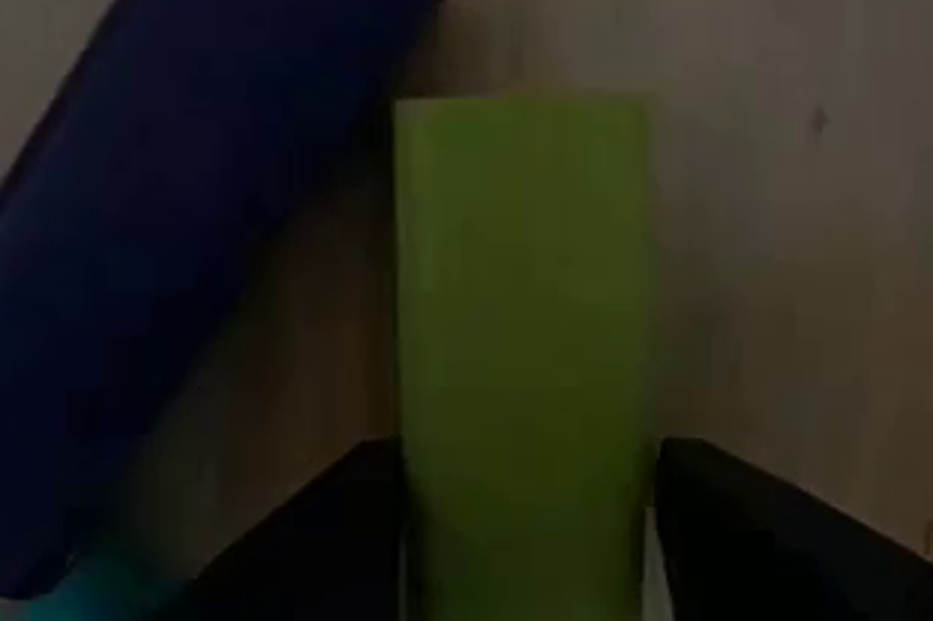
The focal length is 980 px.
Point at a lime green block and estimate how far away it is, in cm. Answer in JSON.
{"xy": [520, 166], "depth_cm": 9.0}
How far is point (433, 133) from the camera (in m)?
0.089
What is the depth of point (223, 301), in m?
0.097
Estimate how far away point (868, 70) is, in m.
0.104
